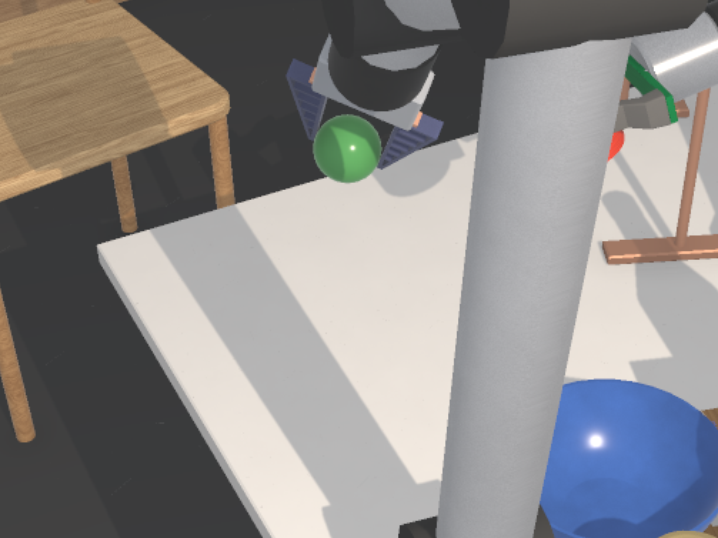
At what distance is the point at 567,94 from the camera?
24.86 inches

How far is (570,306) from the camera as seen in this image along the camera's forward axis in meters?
0.750

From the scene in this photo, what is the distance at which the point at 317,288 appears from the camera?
140.7cm

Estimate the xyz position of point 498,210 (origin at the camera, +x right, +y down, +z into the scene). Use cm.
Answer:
(7.1, -3.0, 69.6)

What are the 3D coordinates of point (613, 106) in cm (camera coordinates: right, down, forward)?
(12.2, -7.8, 65.3)

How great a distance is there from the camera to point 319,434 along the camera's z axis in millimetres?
1243

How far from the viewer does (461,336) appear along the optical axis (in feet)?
2.598

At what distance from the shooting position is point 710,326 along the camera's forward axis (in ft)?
4.419

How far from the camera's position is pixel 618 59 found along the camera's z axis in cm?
63.0

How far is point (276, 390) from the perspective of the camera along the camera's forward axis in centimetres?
129.0

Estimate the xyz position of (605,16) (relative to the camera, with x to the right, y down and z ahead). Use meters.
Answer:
(0.107, -0.109, 0.590)

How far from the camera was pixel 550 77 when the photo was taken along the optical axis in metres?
0.625
